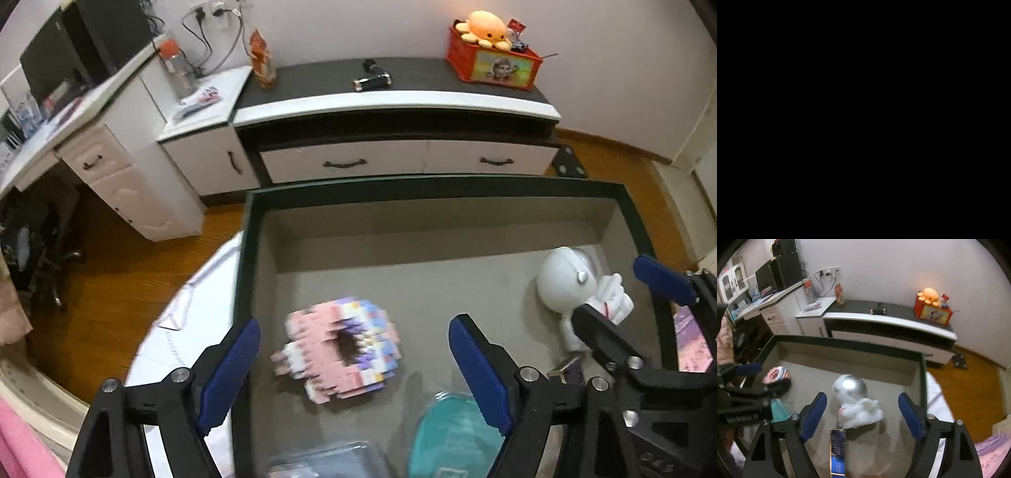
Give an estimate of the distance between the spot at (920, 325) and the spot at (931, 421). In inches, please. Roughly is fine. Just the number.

35

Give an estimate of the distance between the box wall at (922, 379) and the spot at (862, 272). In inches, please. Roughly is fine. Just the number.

43

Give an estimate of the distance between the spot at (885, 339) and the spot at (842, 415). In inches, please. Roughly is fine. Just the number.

34

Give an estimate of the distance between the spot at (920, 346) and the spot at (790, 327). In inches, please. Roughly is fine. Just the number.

46

